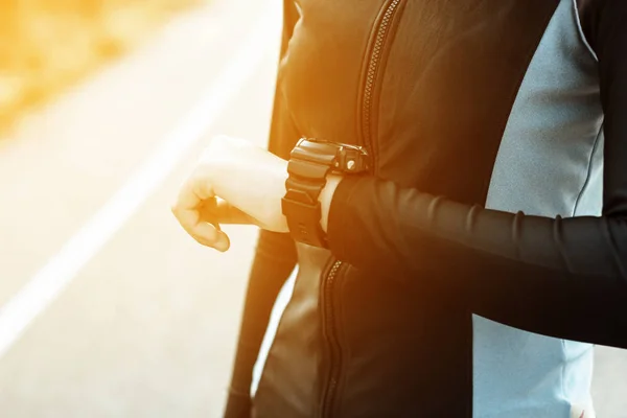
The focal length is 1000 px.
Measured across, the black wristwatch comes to forty-seven millimetres.
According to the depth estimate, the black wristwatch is six hundred twenty-nine millimetres from the camera.
